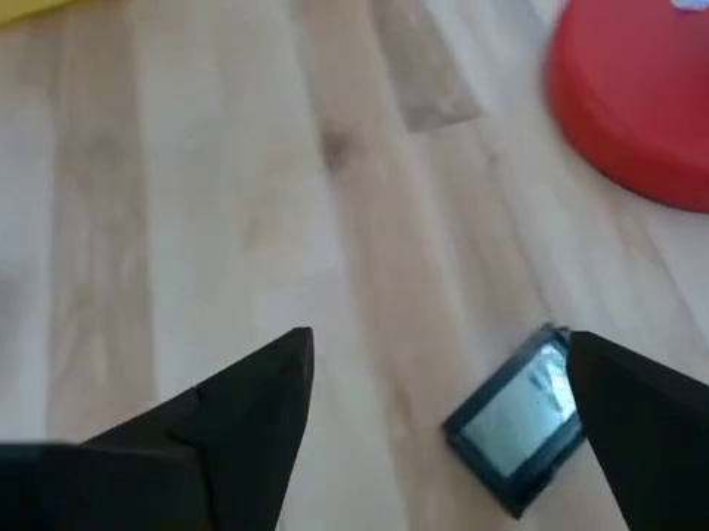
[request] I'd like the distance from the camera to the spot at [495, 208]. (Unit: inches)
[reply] 8.3 inches
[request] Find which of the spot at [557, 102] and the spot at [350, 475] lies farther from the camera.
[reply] The spot at [557, 102]
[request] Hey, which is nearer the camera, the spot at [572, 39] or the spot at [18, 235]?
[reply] The spot at [572, 39]
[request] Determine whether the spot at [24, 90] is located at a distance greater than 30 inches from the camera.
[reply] Nope
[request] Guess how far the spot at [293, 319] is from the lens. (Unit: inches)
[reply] 8.1 inches
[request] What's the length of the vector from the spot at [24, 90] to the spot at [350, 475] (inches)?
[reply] 10.6 inches
